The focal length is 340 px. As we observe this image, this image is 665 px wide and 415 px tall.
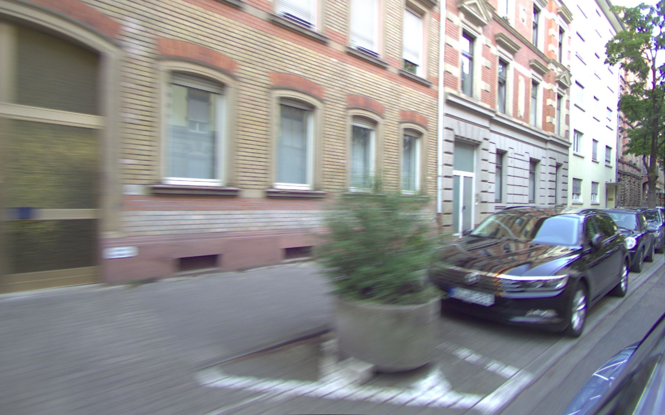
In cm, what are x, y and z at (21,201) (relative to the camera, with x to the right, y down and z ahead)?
(-407, -3, 458)

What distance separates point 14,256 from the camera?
4.51 metres

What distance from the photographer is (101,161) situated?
16.9ft

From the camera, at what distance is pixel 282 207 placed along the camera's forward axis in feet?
23.1

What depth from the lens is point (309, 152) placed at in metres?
7.74

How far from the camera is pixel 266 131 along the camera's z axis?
22.2ft

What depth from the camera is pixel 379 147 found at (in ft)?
29.4

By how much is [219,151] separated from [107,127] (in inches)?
70.4

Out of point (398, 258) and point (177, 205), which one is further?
point (398, 258)

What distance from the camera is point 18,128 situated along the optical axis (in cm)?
456

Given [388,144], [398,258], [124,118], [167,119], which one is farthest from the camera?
[388,144]

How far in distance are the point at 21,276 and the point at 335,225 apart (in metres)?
4.48

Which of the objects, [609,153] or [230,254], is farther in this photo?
[609,153]

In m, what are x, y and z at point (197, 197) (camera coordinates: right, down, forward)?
(-2.25, -0.10, 5.94)

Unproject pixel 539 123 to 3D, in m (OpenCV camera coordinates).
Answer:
(10.10, -3.66, 16.45)

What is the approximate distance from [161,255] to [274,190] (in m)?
2.32

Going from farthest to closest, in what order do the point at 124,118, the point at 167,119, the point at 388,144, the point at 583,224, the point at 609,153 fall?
the point at 609,153
the point at 388,144
the point at 167,119
the point at 124,118
the point at 583,224

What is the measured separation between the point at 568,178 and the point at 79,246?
2155cm

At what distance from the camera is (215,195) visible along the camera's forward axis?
20.0ft

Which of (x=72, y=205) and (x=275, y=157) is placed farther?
(x=275, y=157)

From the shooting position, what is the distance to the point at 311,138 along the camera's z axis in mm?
7737

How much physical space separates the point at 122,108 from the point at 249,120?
210 cm

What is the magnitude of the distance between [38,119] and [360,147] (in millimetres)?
6699
